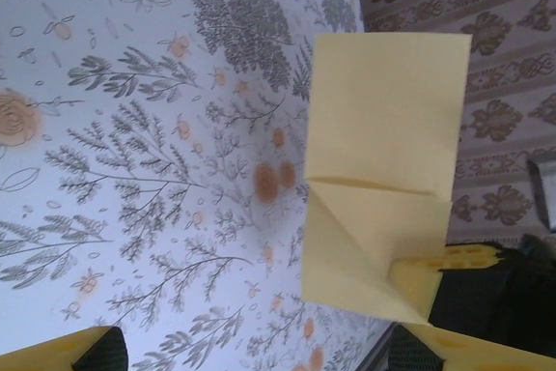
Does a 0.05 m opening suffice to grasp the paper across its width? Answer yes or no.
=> No
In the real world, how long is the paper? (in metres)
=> 0.190
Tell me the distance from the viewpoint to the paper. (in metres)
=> 0.241
